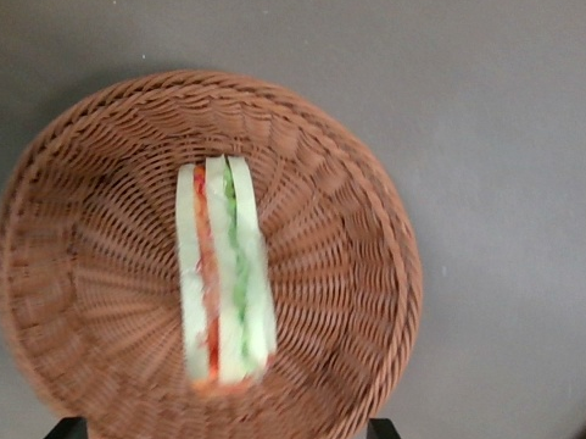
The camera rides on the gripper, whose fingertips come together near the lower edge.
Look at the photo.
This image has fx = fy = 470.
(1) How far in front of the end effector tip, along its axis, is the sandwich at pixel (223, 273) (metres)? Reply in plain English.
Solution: Counting only the direction the gripper points, the sandwich at pixel (223, 273) is ahead of the jaw tips by 0.113m.
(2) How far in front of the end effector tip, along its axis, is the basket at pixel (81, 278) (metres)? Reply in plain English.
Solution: Counting only the direction the gripper points, the basket at pixel (81, 278) is ahead of the jaw tips by 0.205m.
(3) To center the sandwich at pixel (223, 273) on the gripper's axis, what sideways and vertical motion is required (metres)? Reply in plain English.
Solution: The alignment correction needed for the sandwich at pixel (223, 273) in the gripper's frame is 0.012m left and 0.034m up.
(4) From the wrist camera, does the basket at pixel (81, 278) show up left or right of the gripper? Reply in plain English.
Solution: The basket at pixel (81, 278) lies to the gripper's left.
